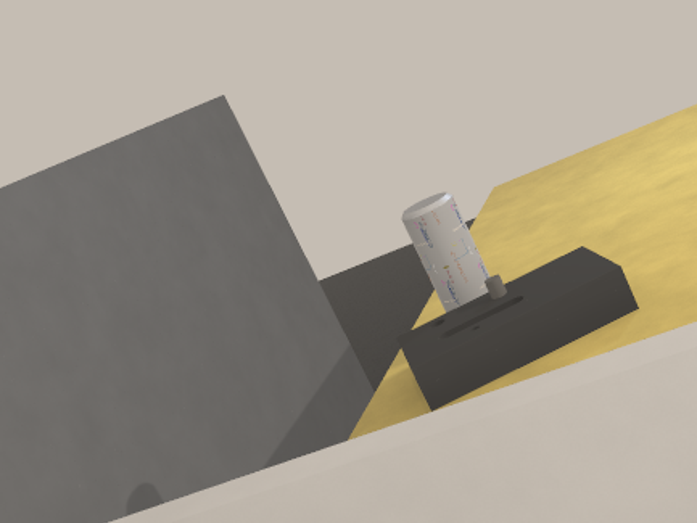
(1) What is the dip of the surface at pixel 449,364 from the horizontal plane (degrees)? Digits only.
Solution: 90
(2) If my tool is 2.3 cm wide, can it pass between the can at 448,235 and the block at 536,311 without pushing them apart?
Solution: no
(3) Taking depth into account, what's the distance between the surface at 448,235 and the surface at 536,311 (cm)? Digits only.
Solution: 14.5
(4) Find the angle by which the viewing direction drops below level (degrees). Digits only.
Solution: 10
